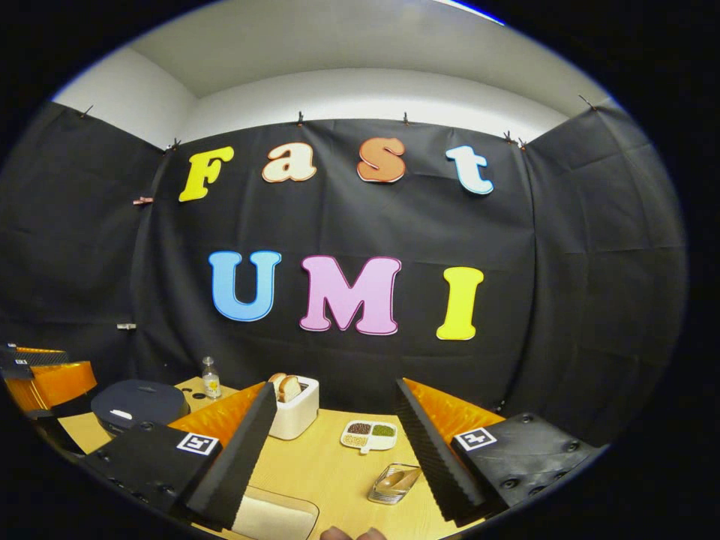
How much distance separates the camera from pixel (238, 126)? 103.8 cm
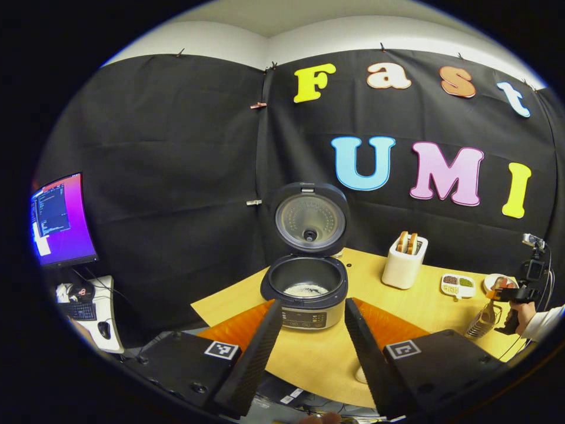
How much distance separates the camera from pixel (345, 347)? 33.9 cm
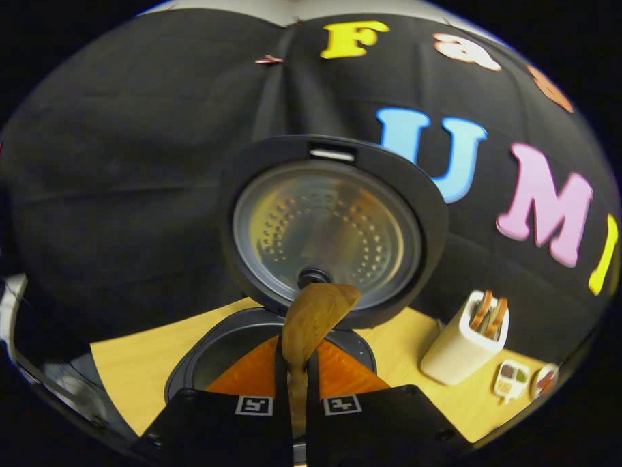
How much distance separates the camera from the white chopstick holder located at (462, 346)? 26.4 cm
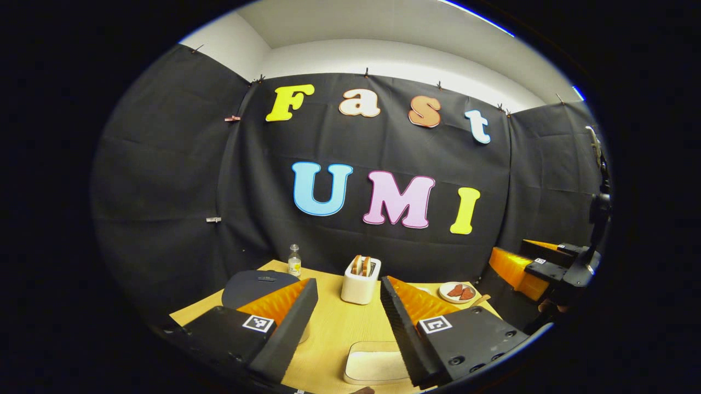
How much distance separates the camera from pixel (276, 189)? 96.2 cm
